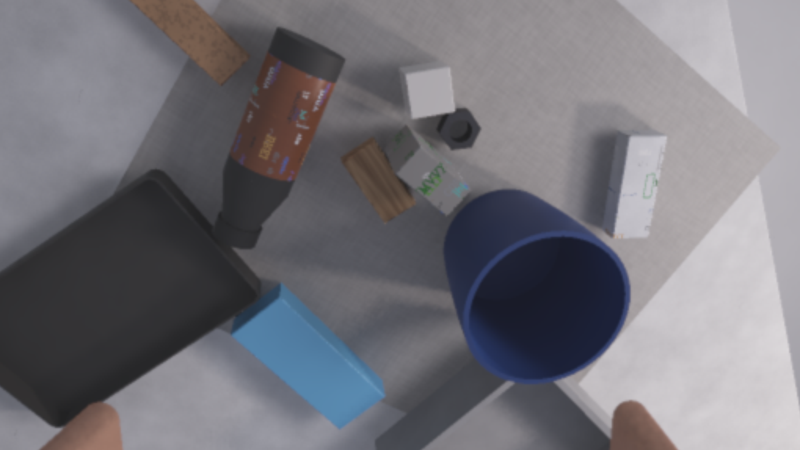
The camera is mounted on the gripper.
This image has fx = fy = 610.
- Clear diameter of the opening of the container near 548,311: 10.4 cm
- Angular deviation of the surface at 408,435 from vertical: 0°
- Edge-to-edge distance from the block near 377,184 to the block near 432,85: 2.9 cm
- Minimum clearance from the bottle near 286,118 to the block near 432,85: 3.7 cm
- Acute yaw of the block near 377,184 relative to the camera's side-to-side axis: 58°
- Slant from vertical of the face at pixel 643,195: 90°
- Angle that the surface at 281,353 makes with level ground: 0°
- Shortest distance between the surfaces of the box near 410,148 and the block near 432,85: 0.9 cm
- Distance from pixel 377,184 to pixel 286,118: 8.4 cm
